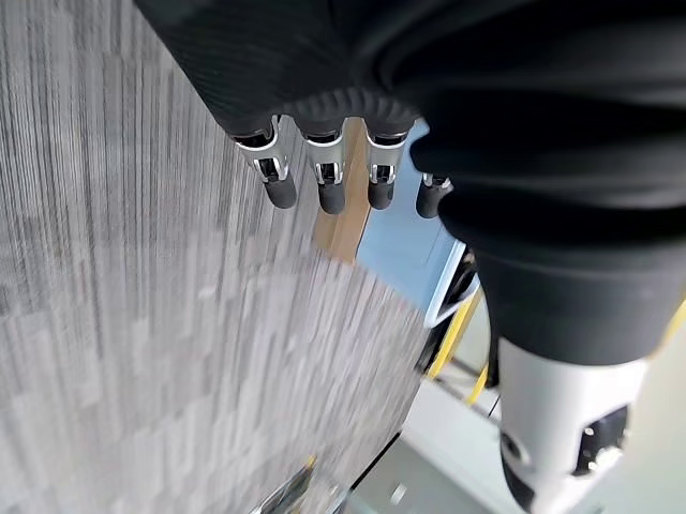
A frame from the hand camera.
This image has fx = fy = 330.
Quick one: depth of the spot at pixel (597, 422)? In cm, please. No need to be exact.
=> 7
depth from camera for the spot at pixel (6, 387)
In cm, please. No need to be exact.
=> 55
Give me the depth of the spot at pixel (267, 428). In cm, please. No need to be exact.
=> 127
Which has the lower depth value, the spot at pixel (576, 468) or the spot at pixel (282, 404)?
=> spot at pixel (576, 468)
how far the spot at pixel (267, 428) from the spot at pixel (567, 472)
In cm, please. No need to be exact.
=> 136
